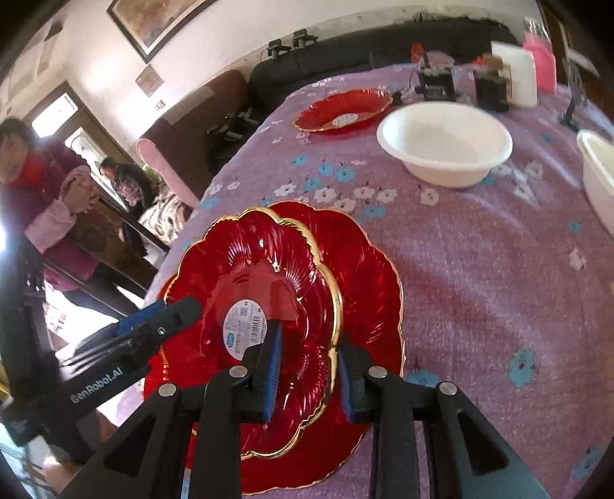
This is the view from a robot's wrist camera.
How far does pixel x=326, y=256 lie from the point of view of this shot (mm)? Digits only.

148

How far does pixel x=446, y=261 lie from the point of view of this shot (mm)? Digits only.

149

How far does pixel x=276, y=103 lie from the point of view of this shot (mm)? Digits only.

1289

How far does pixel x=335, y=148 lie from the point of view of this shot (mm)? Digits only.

279

